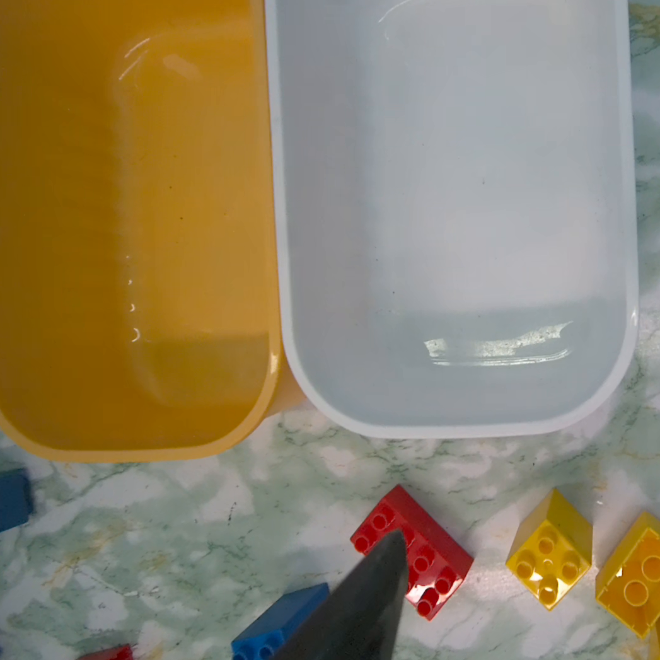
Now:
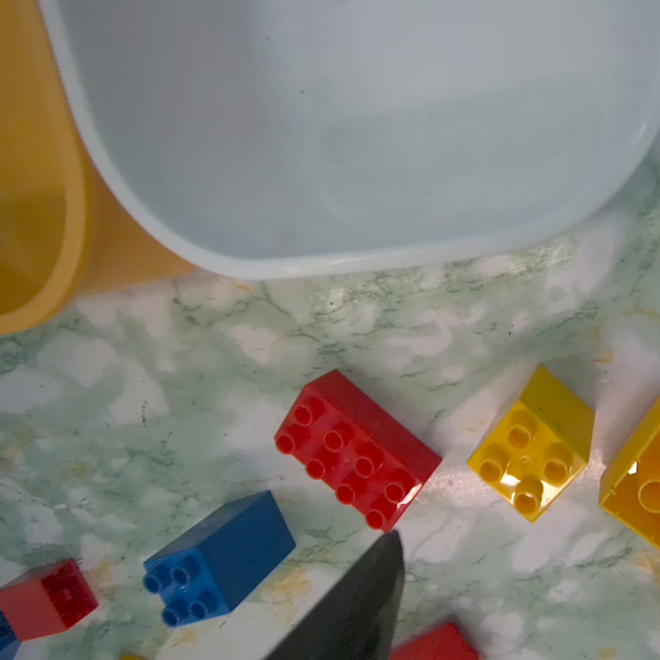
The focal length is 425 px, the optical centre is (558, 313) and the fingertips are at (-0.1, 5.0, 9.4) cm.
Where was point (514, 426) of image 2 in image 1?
[542, 537]
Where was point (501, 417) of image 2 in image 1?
[530, 529]
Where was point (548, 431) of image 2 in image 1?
[564, 541]
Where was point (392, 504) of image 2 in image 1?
[438, 596]
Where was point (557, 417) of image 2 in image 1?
[570, 531]
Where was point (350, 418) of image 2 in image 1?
[411, 525]
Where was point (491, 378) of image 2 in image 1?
[517, 496]
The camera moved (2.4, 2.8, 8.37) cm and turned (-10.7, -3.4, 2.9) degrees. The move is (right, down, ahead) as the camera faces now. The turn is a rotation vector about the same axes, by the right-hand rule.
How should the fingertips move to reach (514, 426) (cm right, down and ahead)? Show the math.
Match in image 1: (542, 537)
Lens distortion: small
Without the rotation = (542, 537) rotated by (10.7, 3.4, -2.9) degrees = (576, 444)
Parallax in x = 576 − 514 = 62 px
Pixels from centre = 576 − 558 = 18 px
Depth = (focal length × move right − pixels from centre × move ahead) ÷ parallax = (425 × 2.4 − 18 × 8.37) ÷ 62 = (1020 − 150.66) ÷ 62 = 869.34 ÷ 62 = 14.0 cm
Right of the camera ≈ -1.5 cm
Down from the camera ≈ 3.5 cm
From the fingertips = (right, down, depth) − fingertips = (-1.5, 3.5, 14.0) − (-0.1, 5.0, 9.4) = (-1.4, -1.5, 4.6) cm
Would the fingertips close on that exact spot? no
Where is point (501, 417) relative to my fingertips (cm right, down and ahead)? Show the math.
Match in image 1: (530, 529)
Lens distortion: small
Without the rotation = (530, 529) rotated by (10.7, 3.4, -2.9) degrees = (565, 437)
Parallax in x = 565 − 501 = 64 px
Pixels from centre = 565 − 558 = 7 px
Depth = (focal length × move right − pixels from centre × move ahead) ÷ parallax = (425 × 2.4 − 7 × 8.37) ÷ 64 = (1020 − 58.59) ÷ 64 = 961.41 ÷ 64 = 15.0 cm
Right of the camera ≈ -2.0 cm
Down from the camera ≈ 3.5 cm
From the fingertips = (right, down, depth) − fingertips = (-2.0, 3.5, 15.0) − (-0.1, 5.0, 9.4) = (-1.9, -1.5, 5.6) cm
Would the fingertips close on that exact spot? no
